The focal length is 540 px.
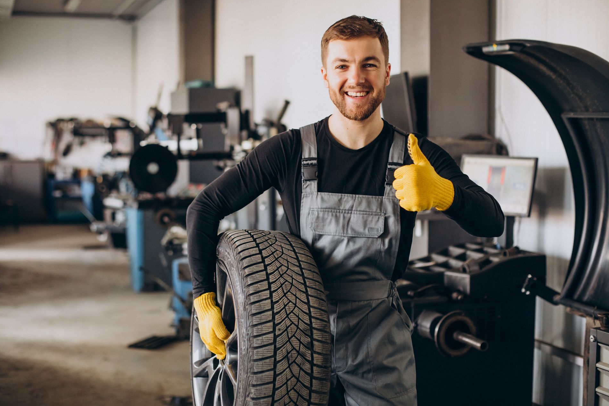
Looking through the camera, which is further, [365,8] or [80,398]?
[365,8]

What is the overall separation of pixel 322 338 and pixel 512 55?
1080 millimetres

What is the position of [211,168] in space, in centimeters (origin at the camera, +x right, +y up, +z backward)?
(-103, 38, -599)

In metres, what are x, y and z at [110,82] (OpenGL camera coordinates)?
(-3.61, 2.23, -10.06)

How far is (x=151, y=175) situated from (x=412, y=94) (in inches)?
73.9

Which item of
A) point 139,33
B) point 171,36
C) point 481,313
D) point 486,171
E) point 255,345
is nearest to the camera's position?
point 255,345

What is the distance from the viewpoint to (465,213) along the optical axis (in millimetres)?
1261

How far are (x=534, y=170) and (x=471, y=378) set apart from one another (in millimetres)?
875

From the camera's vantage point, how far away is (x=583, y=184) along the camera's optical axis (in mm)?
1716

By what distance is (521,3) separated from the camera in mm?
2474

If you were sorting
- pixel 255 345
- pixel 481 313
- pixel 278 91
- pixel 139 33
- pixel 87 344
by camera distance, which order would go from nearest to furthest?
pixel 255 345
pixel 481 313
pixel 87 344
pixel 278 91
pixel 139 33

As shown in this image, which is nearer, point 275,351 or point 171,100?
point 275,351

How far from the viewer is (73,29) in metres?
9.83

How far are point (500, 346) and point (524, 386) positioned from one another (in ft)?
0.73

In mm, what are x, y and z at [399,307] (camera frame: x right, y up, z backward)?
(252, -276, -1433)

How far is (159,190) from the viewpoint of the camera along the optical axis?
374cm

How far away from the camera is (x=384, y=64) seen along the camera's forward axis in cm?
137

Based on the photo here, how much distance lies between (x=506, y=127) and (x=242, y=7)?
3642mm

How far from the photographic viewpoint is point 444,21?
2.65 meters

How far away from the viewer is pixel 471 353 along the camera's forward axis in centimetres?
197

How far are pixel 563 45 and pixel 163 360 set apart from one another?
99.4 inches

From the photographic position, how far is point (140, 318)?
389 cm

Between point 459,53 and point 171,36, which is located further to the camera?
point 171,36
